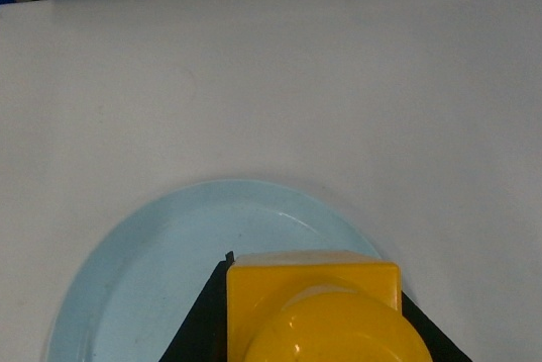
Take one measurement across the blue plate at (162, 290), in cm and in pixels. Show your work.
True span: about 16.3 cm
Opposite edges: (47, 361), (312, 199)
Apparent span = sqrt((312 - 47)^2 + (361 - 199)^2) = 311 px
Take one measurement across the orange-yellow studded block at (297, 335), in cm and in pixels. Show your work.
True span: about 3.2 cm
Opposite edges: (228, 335), (418, 335)
Apparent span = 418 - 228 = 190 px
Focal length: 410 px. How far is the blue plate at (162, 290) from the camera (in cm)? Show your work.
Depth = focal length * true span / apparent span = 410 * 16.3 / 311 = 21.5 cm
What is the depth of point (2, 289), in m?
0.23
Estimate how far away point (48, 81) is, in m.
0.32
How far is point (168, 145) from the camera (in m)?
0.28
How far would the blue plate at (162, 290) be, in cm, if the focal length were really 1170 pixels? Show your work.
Depth = focal length * true span / apparent span = 1170 * 16.3 / 311 = 61.3 cm
